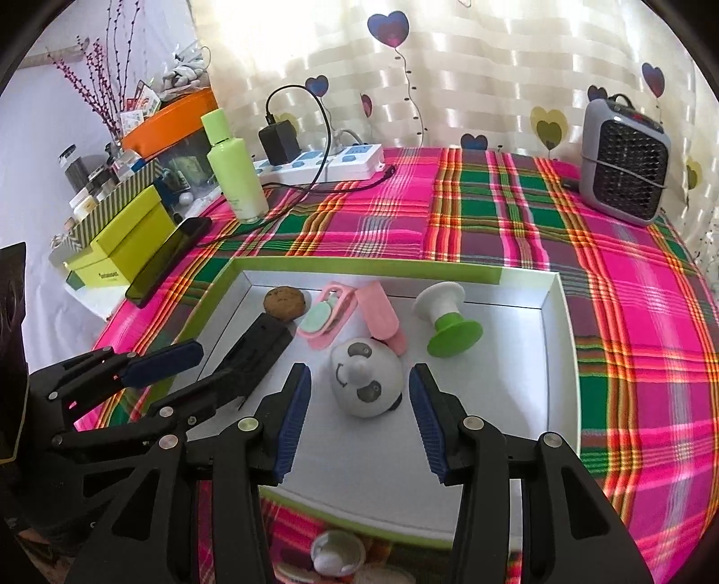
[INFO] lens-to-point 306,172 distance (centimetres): 35
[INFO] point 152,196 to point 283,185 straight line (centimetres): 24
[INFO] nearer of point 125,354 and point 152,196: point 125,354
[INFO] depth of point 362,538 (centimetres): 10
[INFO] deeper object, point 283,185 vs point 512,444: point 283,185
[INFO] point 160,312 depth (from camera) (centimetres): 25
